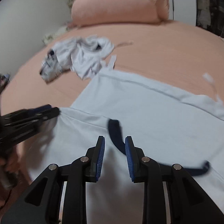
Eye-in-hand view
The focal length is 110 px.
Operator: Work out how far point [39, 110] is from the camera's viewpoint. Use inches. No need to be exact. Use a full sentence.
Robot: From the lens, point [39, 110] is about 6 in away.
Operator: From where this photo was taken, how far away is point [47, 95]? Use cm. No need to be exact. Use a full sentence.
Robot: The distance between the lens and point [47, 95] is 25 cm.
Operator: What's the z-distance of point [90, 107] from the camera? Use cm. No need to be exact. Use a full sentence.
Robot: Point [90, 107] sits 19 cm from the camera.
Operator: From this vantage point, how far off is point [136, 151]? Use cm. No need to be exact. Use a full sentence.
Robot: The estimated depth of point [136, 151] from the camera is 9 cm.
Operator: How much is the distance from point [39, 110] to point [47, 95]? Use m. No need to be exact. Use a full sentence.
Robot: distance from point [39, 110] to point [47, 95] is roughly 0.11 m
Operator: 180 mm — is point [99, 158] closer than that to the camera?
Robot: Yes
